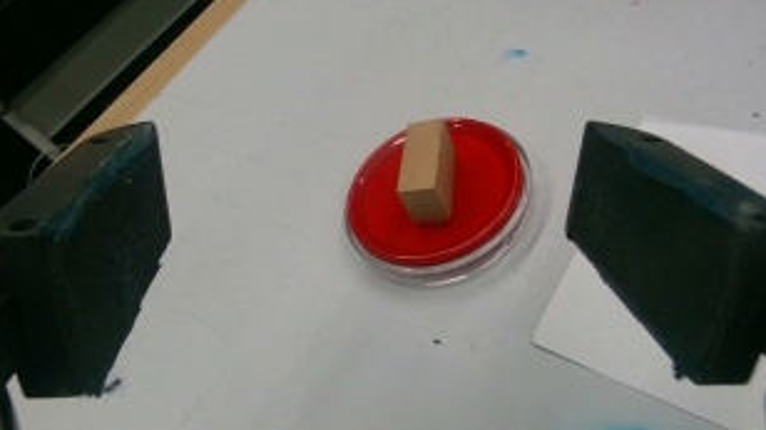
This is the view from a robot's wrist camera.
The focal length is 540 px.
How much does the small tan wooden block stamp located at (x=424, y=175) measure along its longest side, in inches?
1.5 inches
